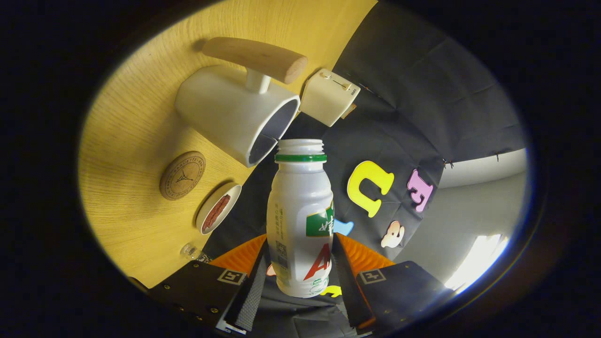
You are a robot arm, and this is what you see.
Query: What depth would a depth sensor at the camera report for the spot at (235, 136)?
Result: 91 mm
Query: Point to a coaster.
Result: (182, 175)
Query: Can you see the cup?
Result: yep
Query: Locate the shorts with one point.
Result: I can't see the shorts here.
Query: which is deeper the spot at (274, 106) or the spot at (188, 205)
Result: the spot at (188, 205)
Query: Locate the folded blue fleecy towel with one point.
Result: I don't see a folded blue fleecy towel.
